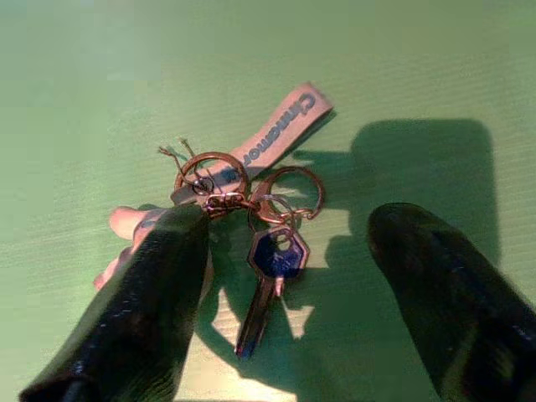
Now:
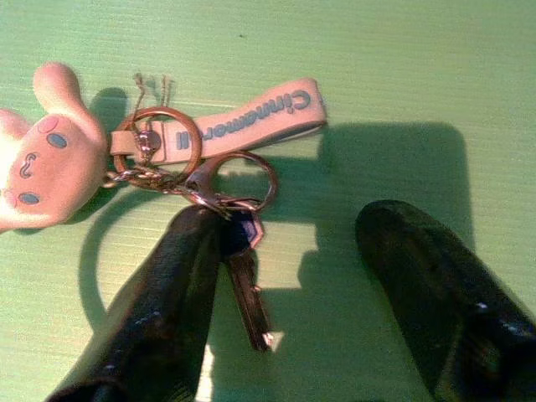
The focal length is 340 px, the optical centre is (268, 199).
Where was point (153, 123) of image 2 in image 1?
moved
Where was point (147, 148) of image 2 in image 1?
moved
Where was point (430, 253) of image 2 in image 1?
on the gripper
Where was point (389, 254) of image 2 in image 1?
on the gripper
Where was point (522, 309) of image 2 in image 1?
on the gripper
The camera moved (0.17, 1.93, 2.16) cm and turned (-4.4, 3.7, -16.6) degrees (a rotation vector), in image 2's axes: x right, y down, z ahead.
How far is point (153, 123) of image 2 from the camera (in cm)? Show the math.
In image 1: it moved, so can't triangulate
Estimated depth ~ 10.7 cm
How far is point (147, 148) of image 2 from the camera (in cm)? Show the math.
In image 1: it moved, so can't triangulate
Estimated depth ~ 10.4 cm
